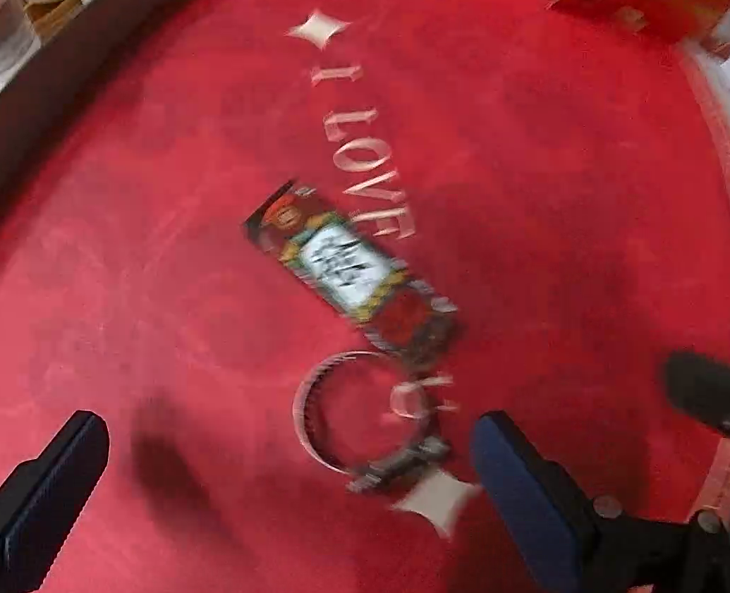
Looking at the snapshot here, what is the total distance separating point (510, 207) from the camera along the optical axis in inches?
6.27

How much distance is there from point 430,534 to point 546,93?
0.642 feet

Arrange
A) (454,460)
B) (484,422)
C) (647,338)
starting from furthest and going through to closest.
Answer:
(647,338) > (454,460) > (484,422)

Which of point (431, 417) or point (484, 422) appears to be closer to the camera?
point (484, 422)

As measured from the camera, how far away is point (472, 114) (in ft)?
0.56

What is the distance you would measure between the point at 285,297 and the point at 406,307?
0.125 ft

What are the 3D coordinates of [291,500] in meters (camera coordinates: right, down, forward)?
(-0.020, 0.061, 0.119)

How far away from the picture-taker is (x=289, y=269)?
0.14 metres

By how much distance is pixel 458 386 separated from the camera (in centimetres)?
13.6

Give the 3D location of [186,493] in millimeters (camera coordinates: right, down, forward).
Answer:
(-52, 61, 114)

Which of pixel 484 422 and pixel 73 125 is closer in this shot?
pixel 484 422

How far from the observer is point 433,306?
0.452 feet

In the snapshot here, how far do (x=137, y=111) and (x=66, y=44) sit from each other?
1.76 inches

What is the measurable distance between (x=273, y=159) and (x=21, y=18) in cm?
12.2

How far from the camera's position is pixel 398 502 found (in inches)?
4.85

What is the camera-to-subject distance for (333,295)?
5.19 inches

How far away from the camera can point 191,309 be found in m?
0.13

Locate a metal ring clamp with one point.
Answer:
(356, 417)

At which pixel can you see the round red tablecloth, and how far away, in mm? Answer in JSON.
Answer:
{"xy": [173, 261], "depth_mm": 133}

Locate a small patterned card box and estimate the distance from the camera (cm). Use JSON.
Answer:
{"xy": [350, 269], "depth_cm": 13.4}
